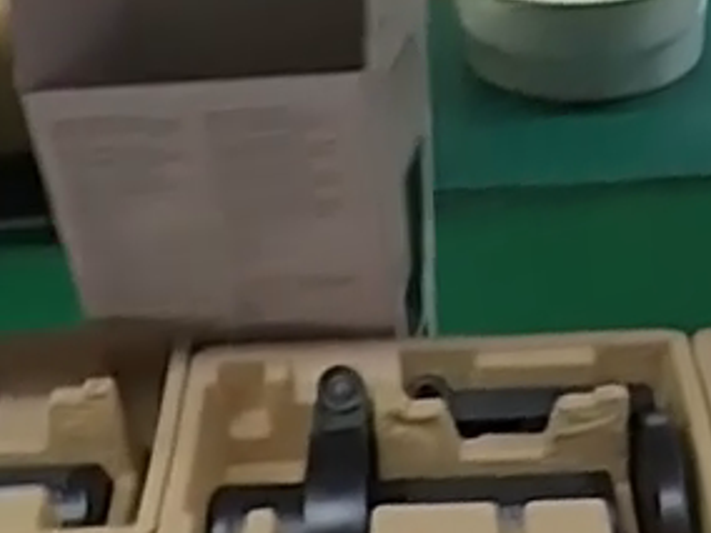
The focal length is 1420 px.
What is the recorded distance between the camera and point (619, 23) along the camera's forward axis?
997mm

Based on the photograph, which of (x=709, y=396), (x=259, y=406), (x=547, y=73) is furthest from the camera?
(x=547, y=73)

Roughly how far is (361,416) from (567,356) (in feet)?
0.323

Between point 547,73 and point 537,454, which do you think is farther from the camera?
point 547,73

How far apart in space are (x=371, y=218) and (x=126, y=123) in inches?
4.54

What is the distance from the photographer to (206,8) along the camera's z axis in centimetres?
81.0

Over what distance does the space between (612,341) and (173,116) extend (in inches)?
8.63

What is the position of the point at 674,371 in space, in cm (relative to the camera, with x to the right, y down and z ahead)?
(14.1, 4.6, 62.4)

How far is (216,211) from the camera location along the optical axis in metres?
0.648

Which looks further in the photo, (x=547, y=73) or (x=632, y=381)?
(x=547, y=73)

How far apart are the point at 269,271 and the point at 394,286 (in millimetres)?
59

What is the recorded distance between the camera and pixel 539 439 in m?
0.628

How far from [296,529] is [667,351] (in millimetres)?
189

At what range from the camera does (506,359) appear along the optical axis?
64.2cm

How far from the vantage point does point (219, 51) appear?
82.3 centimetres

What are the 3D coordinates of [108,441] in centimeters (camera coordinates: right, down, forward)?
(-11.2, 8.0, 64.7)

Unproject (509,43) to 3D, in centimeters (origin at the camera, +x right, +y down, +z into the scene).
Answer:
(10.7, -15.3, 99.2)

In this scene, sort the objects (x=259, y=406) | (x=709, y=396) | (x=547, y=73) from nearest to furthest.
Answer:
1. (x=709, y=396)
2. (x=259, y=406)
3. (x=547, y=73)

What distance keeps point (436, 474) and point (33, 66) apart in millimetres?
245

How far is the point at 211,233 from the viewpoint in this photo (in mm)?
654

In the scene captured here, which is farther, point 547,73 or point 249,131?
point 547,73

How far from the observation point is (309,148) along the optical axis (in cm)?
63.2

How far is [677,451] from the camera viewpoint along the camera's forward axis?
22.19 inches
